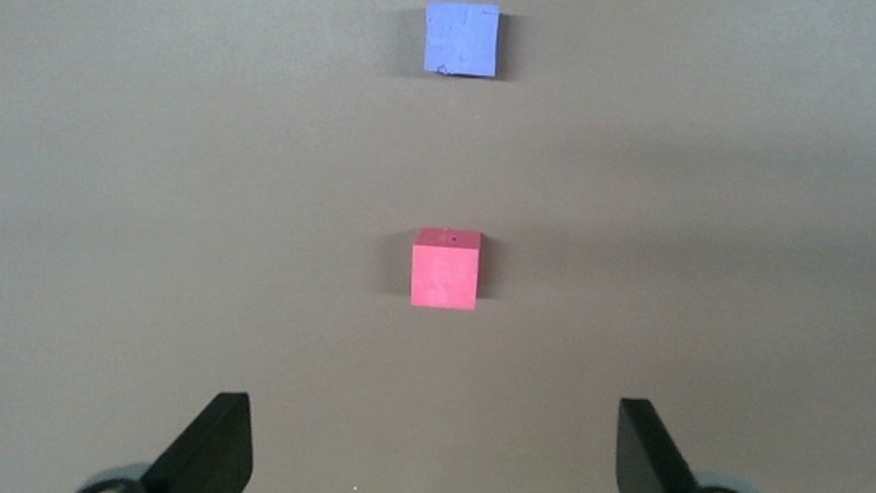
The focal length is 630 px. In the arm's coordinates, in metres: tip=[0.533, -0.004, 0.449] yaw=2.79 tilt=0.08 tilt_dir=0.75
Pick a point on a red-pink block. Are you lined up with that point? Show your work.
Red-pink block: pixel (446, 254)
Where the gripper would land: (481, 186)
Offset right in the picture: about -0.032 m
Offset up in the picture: about -0.054 m
Picture right, in the arm's axes = (cos(yaw), sin(yaw)) = (cos(2.79), sin(2.79)) = (-0.939, 0.344)
Picture up, in the arm's axes = (-sin(yaw), cos(yaw)) = (-0.344, -0.939)
Move = offset right * picture right + offset up * picture up = -0.032 * (-0.939, 0.344) + (-0.054) * (-0.344, -0.939) = (0.049, 0.040) m
Target = tip + move = (0.533, -0.004) + (0.049, 0.040) = (0.582, 0.036) m
Distance to move = sqrt(0.049^2 + 0.040^2) = 0.063 m
Lined up (within 0.02 m)? 0.063 >= 0.02, so no
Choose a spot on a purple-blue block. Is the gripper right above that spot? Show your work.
Purple-blue block: pixel (460, 29)
Where the gripper would land: (481, 186)
Offset right in the picture: about -0.014 m
Offset up in the picture: about 0.144 m
Picture right, in the arm's axes = (cos(yaw), sin(yaw)) = (cos(2.79), sin(2.79)) = (-0.939, 0.344)
Picture up, in the arm's axes = (-sin(yaw), cos(yaw)) = (-0.344, -0.939)
Move = offset right * picture right + offset up * picture up = -0.014 * (-0.939, 0.344) + 0.144 * (-0.344, -0.939) = (-0.036, -0.140) m
Target = tip + move = (0.533, -0.004) + (-0.036, -0.140) = (0.497, -0.144) m
Distance to move = sqrt((-0.036)^2 + (-0.140)^2) = 0.145 m
Lined up (within 0.02 m)? 0.145 >= 0.02, so no
